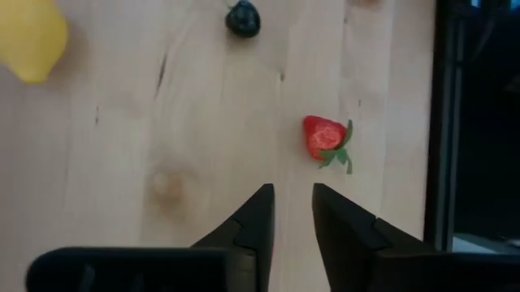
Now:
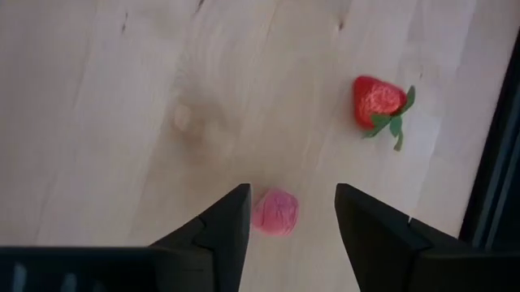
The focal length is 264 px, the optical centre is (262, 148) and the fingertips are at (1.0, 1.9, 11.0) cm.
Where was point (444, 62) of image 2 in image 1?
[377, 89]
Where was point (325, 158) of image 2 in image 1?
[290, 192]
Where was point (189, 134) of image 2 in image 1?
[169, 196]
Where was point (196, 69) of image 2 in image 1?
[165, 139]
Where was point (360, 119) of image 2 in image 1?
[312, 153]
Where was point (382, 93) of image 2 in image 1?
[324, 132]
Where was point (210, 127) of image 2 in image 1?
[186, 187]
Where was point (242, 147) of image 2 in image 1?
[216, 198]
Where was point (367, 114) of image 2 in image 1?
[316, 151]
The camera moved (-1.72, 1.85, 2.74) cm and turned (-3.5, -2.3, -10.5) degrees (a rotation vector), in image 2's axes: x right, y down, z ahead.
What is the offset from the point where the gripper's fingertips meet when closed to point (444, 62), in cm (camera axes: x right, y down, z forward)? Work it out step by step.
Match in image 1: (377, 89)
Lens distortion: small
With the camera's turn undone = (377, 89) rotated by (3.5, 2.3, 10.5) degrees = (402, 94)
Disparity in x = 402 - 444 = -42 px
Pixels from centre = 402 - 262 = 140 px
Depth = (focal length · move right - pixels from centre · move ahead) / disparity = (264 · (-1.72) - 140 · 2.74) / (-42) = (-454.08 - 383.6) / (-42) = -837.68 / (-42) = 19.9 cm
Right of the camera ≈ 13.9 cm
Down from the camera ≈ -6.6 cm
From the fingertips = (right, down, depth) - fingertips = (13.9, -6.6, 19.9) - (1.0, 1.9, 11.0) = (12.9, -8.5, 8.9) cm
Between the fingers? no
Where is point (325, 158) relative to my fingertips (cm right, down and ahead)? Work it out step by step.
Match in image 1: (290, 192)
Lens distortion: small
With the camera's turn undone = (290, 192) rotated by (3.5, 2.3, 10.5) degrees = (293, 181)
Disparity in x = 293 - 325 = -32 px
Pixels from centre = 293 - 262 = 31 px
Depth = (focal length · move right - pixels from centre · move ahead) / disparity = (264 · (-1.72) - 31 · 2.74) / (-32) = (-454.08 - 84.94) / (-32) = -539.02 / (-32) = 16.8 cm
Right of the camera = (x - centre x) · depth / focal length = (325 - 262) · 16.8 / 264 = 4.0 cm
Down from the camera = (y - centre y) · depth / focal length = (158 - 148) · 16.8 / 264 = 0.6 cm
From the fingertips = (right, down, depth) - fingertips = (4.0, 0.6, 16.8) - (1.0, 1.9, 11.0) = (3.0, -1.3, 5.8) cm
Between the fingers? no
